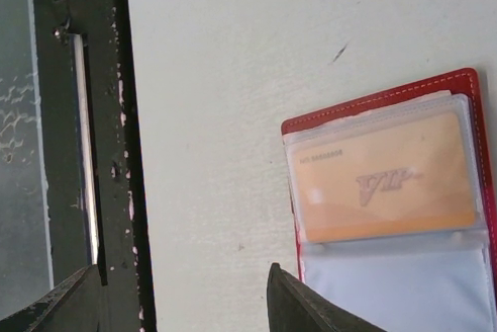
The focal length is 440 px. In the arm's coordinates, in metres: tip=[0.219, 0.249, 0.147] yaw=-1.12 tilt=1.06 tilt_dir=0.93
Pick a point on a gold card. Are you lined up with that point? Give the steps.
Gold card: pixel (383, 182)
Where the gripper would land, going straight down: (327, 257)
Error right in the image ~ 0.032 m
Error up in the image ~ 0.041 m
Image right, in the arm's axes = (cos(yaw), sin(yaw)) = (cos(-1.12), sin(-1.12)) = (0.436, -0.900)
Image up, in the arm's axes = (-sin(yaw), cos(yaw)) = (0.900, 0.436)
Move = error right * image right + error up * image up = 0.032 * (0.436, -0.900) + 0.041 * (0.900, 0.436) = (0.051, -0.011) m
Goal = tip + move = (0.219, 0.249) + (0.051, -0.011) = (0.270, 0.238) m
Length of the move = sqrt(0.051**2 + (-0.011)**2) = 0.052 m
Lined up (within 0.02 m)? 0.052 >= 0.02, so no
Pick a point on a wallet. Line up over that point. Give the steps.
Wallet: pixel (395, 211)
Where the gripper would land, going straight down: (327, 257)
Error right in the image ~ 0.038 m
Error up in the image ~ 0.026 m
Image right, in the arm's axes = (cos(yaw), sin(yaw)) = (cos(-1.12), sin(-1.12)) = (0.436, -0.900)
Image up, in the arm's axes = (-sin(yaw), cos(yaw)) = (0.900, 0.436)
Move = error right * image right + error up * image up = 0.038 * (0.436, -0.900) + 0.026 * (0.900, 0.436) = (0.040, -0.023) m
Goal = tip + move = (0.219, 0.249) + (0.040, -0.023) = (0.259, 0.226) m
Length of the move = sqrt(0.040**2 + (-0.023)**2) = 0.046 m
Lined up before the move (within 0.02 m)? 0.046 >= 0.02, so no
